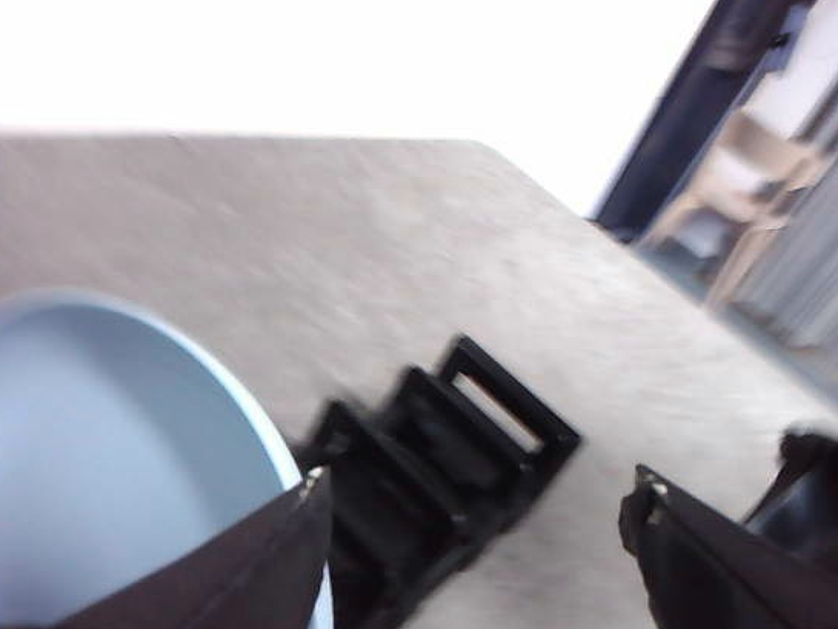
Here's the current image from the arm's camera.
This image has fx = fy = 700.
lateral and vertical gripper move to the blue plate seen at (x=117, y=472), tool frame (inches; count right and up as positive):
(-5.3, -2.4)
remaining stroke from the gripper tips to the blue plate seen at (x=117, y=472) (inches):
4.4
